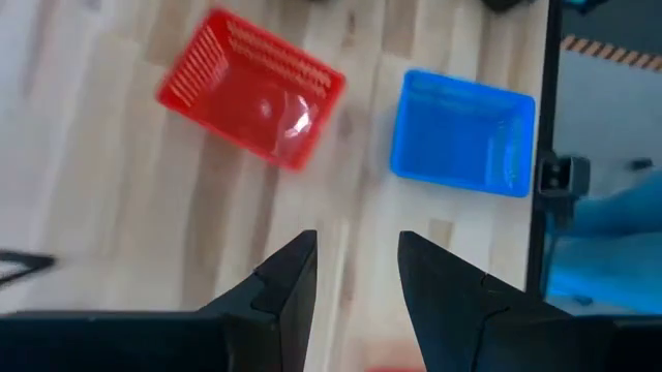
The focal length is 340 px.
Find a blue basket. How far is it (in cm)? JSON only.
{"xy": [462, 137], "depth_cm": 41.9}
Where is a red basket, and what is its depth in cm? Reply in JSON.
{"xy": [246, 86], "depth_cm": 38.3}
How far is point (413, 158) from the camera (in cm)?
40.6
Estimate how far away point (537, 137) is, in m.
0.44
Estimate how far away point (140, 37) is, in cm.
37.0
